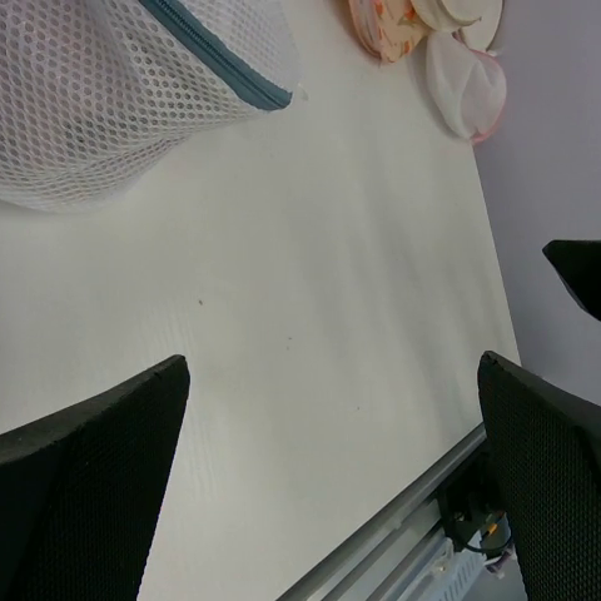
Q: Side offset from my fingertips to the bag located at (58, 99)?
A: Left by 10.1 cm
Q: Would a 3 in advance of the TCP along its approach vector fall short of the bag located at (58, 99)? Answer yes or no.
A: Yes
